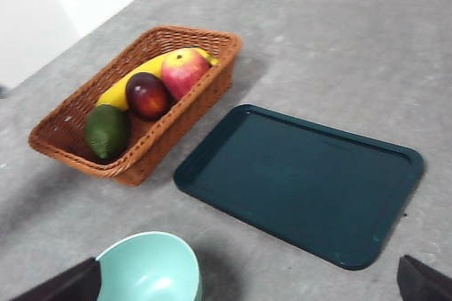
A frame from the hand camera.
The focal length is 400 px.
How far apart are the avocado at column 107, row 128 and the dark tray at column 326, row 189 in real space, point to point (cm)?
About 28.6 centimeters.
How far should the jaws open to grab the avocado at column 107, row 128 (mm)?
About 57 millimeters.
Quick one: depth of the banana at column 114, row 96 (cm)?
About 58.1 centimeters.
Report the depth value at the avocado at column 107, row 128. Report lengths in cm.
About 51.9 centimeters.
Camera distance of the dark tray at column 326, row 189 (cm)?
About 44.8 centimeters.
